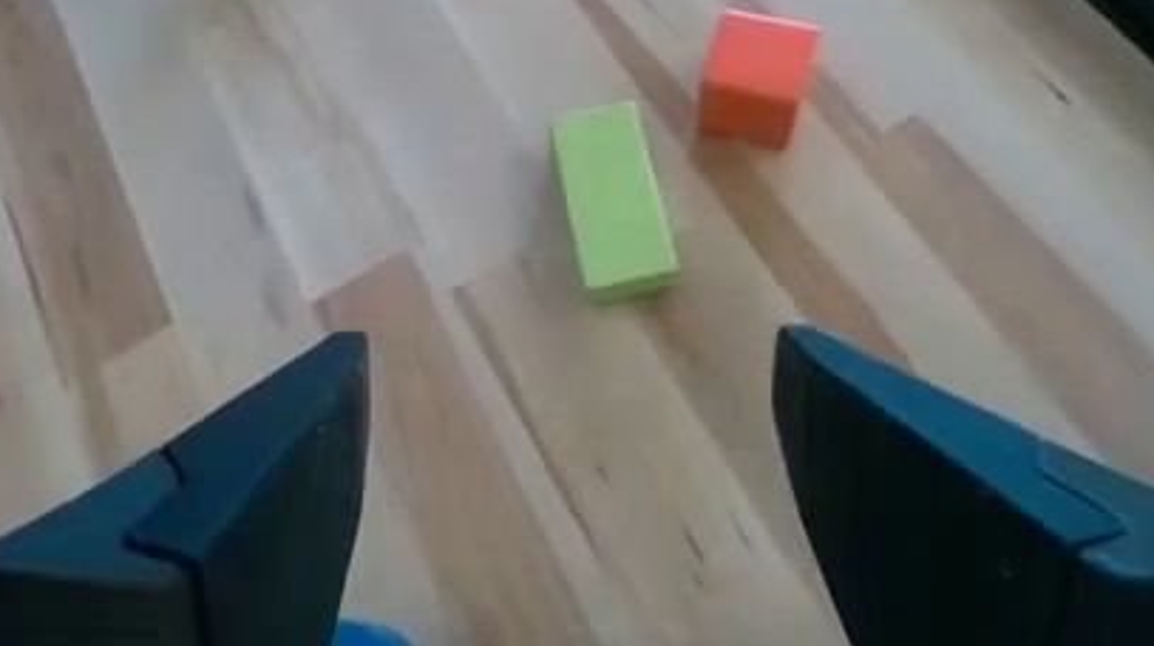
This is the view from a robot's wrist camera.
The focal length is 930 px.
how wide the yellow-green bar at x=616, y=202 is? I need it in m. about 0.029m
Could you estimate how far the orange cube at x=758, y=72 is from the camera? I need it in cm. about 28.3cm
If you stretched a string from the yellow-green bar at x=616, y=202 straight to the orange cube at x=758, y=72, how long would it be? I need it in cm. about 5.9cm
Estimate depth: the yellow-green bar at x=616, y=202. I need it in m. about 0.291m
